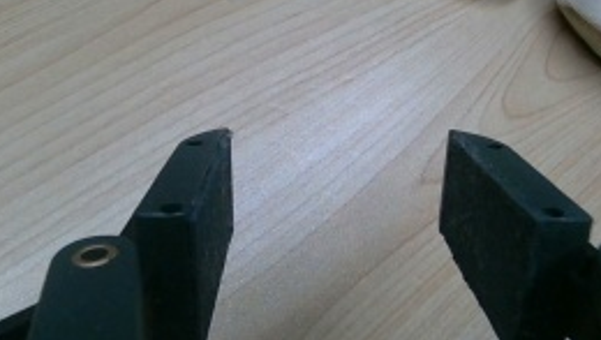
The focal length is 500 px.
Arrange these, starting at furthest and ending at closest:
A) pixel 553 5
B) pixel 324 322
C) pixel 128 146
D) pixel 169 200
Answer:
pixel 553 5 → pixel 128 146 → pixel 324 322 → pixel 169 200

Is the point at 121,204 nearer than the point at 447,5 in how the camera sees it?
Yes

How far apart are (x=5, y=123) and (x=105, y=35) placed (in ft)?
0.16

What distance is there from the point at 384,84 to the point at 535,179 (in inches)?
4.34

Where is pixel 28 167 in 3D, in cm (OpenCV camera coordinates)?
(-8.6, -0.1, 15.7)

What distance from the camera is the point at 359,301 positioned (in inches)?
5.68

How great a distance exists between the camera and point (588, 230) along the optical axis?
0.236 ft

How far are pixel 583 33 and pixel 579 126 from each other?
45 mm

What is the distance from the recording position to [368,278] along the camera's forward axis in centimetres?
14.8

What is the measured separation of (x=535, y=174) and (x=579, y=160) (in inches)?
4.28

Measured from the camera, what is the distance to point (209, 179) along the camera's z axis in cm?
8.5

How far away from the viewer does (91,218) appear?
0.493 feet

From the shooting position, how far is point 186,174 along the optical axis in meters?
0.09

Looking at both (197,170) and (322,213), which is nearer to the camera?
(197,170)

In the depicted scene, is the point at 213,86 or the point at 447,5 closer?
the point at 213,86

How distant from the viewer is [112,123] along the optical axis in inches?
6.63

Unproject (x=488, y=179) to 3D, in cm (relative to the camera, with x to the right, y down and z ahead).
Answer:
(3.2, 0.1, 8.6)

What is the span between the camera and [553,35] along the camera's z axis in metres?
0.21

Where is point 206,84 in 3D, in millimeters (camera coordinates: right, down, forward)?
(-34, -31, 181)

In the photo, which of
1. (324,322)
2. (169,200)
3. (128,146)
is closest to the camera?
(169,200)

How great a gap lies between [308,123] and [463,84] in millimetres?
64

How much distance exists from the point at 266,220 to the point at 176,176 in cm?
7.3

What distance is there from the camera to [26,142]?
0.16m
